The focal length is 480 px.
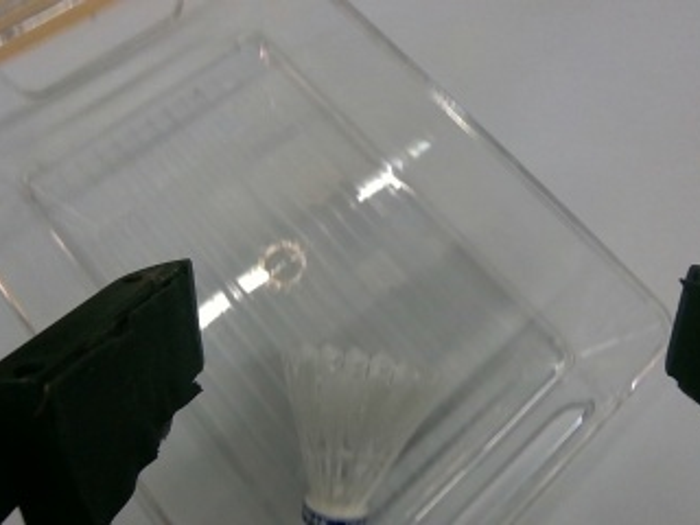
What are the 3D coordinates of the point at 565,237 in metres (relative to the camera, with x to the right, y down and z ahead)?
(0.111, -0.013, 0.236)

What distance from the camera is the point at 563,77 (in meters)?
0.264

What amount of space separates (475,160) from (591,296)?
92 mm

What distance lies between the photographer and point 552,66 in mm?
267

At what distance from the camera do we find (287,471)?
209 millimetres

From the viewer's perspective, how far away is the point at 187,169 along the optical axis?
0.252m

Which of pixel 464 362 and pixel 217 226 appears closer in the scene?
pixel 464 362

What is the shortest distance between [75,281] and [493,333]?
201 mm

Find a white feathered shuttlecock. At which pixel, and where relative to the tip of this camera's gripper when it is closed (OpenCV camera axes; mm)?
[348,421], offset (-19, 59, 88)

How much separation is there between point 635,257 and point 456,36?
6.33 inches

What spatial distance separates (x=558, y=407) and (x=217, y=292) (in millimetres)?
170

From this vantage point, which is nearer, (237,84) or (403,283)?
(403,283)

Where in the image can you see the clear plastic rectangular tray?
(537, 329)

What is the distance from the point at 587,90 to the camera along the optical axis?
26.2 cm

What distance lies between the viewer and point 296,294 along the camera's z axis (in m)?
0.231

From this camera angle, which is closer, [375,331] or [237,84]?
[375,331]

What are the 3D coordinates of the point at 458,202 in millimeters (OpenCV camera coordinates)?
(57, -31, 243)

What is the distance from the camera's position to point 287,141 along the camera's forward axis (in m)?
0.255

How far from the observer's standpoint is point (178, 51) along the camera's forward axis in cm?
27.5
